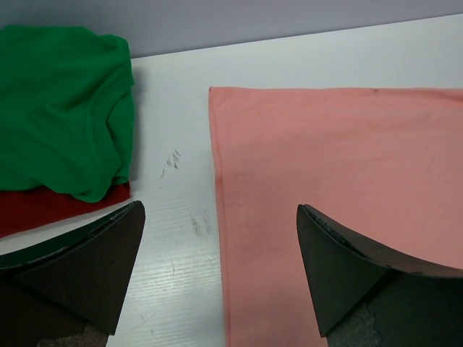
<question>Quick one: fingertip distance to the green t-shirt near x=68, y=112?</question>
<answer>230 millimeters</answer>
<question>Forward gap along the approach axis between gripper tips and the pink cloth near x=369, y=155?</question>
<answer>167 millimeters</answer>
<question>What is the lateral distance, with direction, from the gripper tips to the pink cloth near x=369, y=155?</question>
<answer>180 millimeters right</answer>
